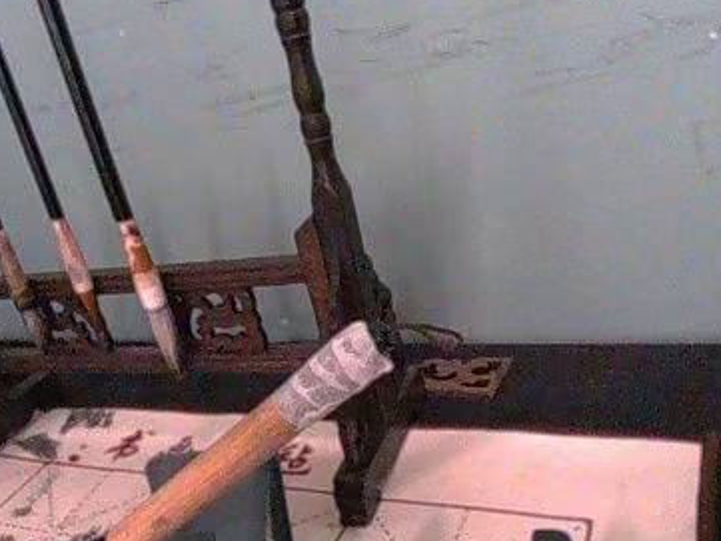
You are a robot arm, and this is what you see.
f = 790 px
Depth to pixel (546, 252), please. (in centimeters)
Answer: Pixel (546, 252) appears at a camera distance of 42.5 cm.
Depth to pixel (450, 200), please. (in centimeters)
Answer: Pixel (450, 200) appears at a camera distance of 43.3 cm.
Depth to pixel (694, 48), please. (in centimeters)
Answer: Pixel (694, 48) appears at a camera distance of 35.7 cm.
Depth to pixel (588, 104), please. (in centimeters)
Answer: Pixel (588, 104) appears at a camera distance of 38.4 cm.
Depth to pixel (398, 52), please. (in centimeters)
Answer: Pixel (398, 52) appears at a camera distance of 40.8 cm.
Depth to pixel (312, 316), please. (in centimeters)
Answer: Pixel (312, 316) appears at a camera distance of 49.2 cm.
